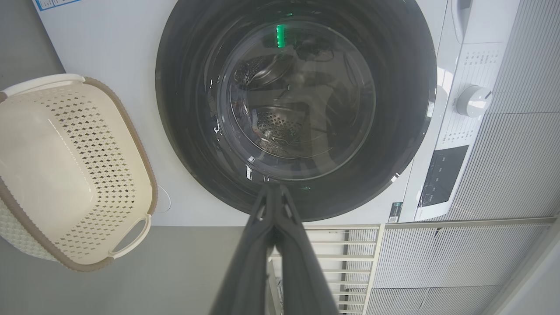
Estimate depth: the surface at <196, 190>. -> Approximately 50.3 cm
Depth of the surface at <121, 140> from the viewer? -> Approximately 42.0 cm
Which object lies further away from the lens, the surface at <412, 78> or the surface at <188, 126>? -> The surface at <188, 126>
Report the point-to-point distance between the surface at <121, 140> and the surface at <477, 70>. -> Approximately 66.7 cm
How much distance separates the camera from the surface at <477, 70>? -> Approximately 34.9 cm
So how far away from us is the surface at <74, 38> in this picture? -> Approximately 35.5 cm
